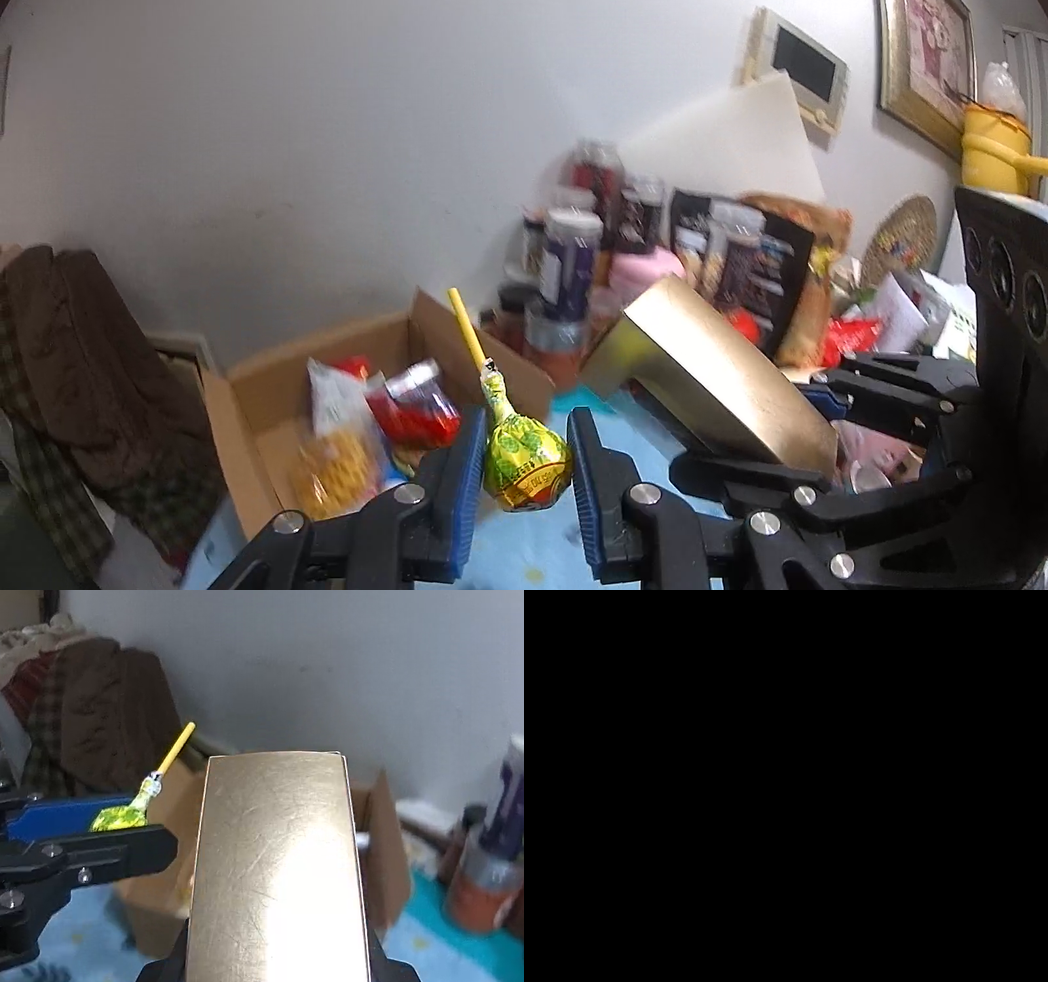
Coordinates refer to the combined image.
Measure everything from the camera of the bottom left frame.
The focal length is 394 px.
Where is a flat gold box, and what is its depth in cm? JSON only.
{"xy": [281, 918], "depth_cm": 9.4}
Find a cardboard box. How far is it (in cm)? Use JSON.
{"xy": [153, 918], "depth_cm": 32.9}
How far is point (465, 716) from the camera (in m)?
0.531
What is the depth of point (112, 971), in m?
0.346
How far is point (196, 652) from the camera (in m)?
1.033
